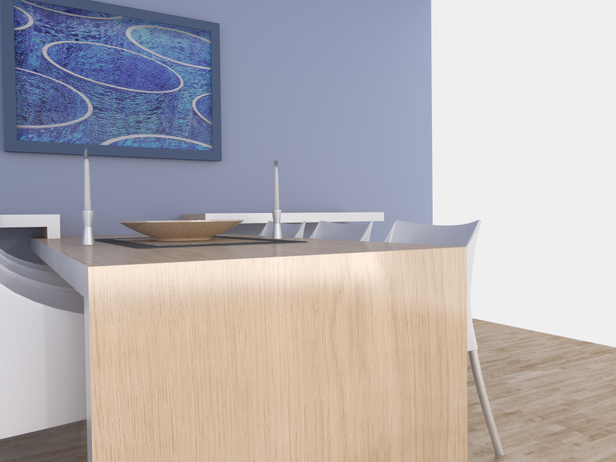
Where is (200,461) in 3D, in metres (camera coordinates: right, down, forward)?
(-0.23, 0.49, 1.13)

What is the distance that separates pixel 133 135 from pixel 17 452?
6.38 ft

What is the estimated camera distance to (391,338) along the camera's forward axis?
1.38 metres

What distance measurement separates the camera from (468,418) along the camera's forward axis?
2.12 m

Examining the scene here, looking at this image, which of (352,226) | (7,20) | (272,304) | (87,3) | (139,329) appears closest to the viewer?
(139,329)

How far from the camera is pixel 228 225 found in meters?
2.10

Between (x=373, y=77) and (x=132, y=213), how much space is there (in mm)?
2156

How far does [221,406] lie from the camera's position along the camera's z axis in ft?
3.78

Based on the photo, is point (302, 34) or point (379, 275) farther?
point (302, 34)

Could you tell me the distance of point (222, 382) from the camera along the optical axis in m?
1.15

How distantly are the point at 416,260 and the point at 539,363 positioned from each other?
1.88 meters

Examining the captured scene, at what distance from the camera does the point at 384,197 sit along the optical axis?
430 cm

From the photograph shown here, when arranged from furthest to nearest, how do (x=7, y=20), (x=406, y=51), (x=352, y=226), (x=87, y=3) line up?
(x=406, y=51), (x=87, y=3), (x=7, y=20), (x=352, y=226)

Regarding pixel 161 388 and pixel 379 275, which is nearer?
pixel 161 388

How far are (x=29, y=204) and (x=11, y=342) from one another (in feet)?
7.26

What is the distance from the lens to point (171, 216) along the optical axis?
345 centimetres

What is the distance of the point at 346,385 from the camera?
1.32 meters

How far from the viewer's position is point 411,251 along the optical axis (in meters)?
1.41

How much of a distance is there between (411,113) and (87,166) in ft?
10.2

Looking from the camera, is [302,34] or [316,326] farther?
[302,34]

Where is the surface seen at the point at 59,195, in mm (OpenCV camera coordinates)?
(-1452, -209, 3115)

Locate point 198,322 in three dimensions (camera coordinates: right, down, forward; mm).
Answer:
(-230, 192, 1125)

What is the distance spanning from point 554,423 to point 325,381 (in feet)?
4.13
